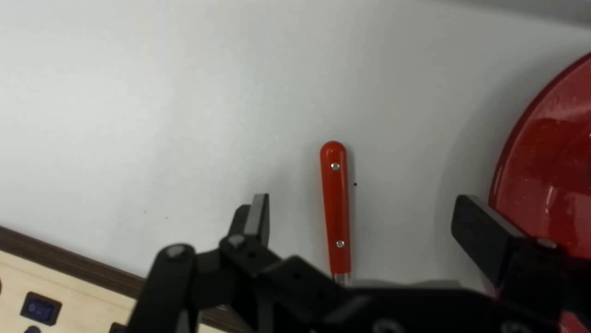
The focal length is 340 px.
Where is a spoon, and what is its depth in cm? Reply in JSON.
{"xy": [337, 208], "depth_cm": 22.0}
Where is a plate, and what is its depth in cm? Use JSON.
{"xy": [549, 171], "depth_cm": 21.4}
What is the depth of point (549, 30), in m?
0.23
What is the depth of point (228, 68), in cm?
23.3
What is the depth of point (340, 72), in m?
0.23
